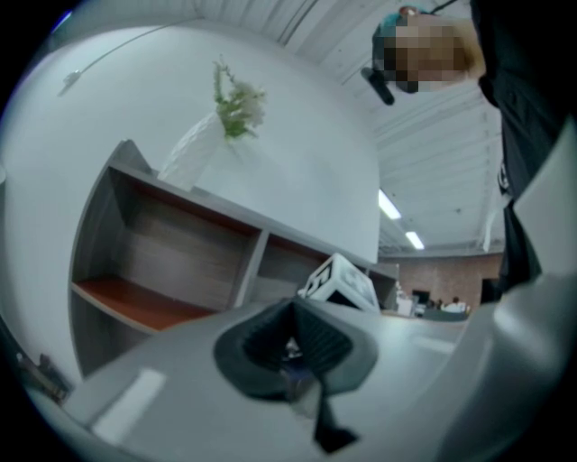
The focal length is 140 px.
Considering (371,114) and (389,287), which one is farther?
(371,114)

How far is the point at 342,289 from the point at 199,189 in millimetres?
350

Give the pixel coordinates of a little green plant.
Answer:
(236, 102)

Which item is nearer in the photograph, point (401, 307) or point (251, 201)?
point (251, 201)

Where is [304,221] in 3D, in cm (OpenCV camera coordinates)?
(4.5, -3.0, 42.6)

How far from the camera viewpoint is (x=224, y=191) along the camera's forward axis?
31.7 cm

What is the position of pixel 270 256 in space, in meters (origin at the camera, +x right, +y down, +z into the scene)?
(-0.052, 0.070, 0.362)

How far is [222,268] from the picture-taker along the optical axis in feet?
0.943

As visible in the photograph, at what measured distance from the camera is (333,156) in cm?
54.7

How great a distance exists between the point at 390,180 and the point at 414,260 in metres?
3.960

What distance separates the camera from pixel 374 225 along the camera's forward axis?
0.657m

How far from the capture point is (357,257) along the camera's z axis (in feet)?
1.728

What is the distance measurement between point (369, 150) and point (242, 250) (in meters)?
1.004

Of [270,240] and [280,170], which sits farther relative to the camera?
[280,170]

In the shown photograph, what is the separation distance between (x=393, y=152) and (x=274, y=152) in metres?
1.870

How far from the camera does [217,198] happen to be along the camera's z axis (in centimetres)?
30.2

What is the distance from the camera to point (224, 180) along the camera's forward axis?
0.320m

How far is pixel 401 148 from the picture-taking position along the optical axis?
1.266 metres

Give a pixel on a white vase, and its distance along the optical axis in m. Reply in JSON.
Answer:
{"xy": [191, 152], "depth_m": 0.187}
